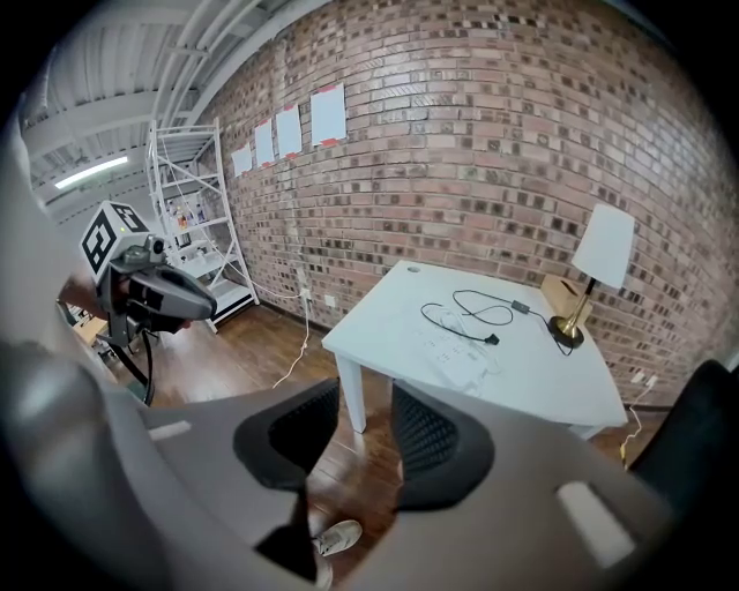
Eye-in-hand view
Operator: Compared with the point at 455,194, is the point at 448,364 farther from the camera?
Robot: no
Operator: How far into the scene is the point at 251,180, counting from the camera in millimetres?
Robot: 1051
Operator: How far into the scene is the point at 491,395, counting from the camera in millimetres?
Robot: 259
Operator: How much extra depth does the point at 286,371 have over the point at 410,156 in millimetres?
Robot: 546
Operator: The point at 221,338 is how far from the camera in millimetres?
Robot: 1385
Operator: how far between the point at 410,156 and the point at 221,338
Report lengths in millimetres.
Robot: 2069
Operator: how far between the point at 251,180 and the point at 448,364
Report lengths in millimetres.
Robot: 1641
